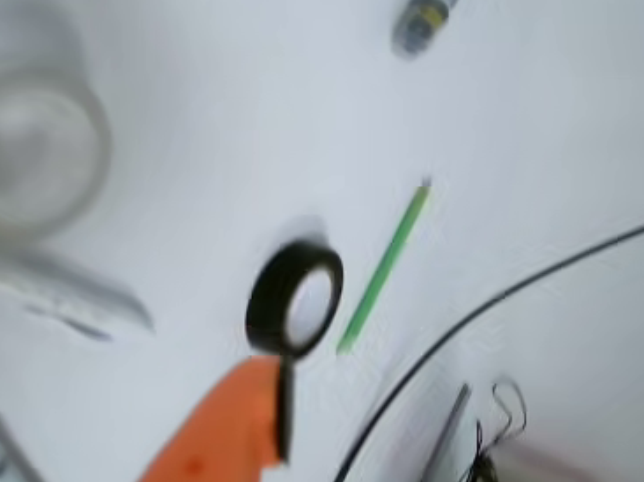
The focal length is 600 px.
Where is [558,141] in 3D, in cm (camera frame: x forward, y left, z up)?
(61.2, -24.7, 10.4)

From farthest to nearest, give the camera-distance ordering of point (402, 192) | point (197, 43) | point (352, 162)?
point (402, 192) → point (352, 162) → point (197, 43)

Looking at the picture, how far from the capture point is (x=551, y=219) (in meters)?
0.676

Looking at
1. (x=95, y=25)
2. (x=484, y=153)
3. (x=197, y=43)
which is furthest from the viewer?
(x=484, y=153)

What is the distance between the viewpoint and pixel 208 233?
0.242m

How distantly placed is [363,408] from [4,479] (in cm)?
30.9

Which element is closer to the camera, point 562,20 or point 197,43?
point 197,43

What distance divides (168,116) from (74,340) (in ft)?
0.261

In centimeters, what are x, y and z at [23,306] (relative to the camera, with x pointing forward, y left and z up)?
(18.1, 8.6, -1.9)

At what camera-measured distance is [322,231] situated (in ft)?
1.057

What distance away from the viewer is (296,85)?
0.856ft

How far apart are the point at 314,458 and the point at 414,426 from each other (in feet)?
0.716

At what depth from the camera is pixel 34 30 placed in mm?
157

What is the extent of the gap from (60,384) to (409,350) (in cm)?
35.2

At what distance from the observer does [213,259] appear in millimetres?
251

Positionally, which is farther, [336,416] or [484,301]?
[484,301]

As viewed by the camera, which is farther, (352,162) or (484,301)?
(484,301)

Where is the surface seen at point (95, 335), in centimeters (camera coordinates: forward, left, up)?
(20.3, 7.4, -3.1)

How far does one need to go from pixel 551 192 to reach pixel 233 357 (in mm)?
486

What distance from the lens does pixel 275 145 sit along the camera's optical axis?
0.261 metres

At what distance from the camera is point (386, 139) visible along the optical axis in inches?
13.94

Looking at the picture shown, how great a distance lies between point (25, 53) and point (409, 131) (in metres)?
0.257

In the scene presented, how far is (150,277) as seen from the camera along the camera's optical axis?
222 mm
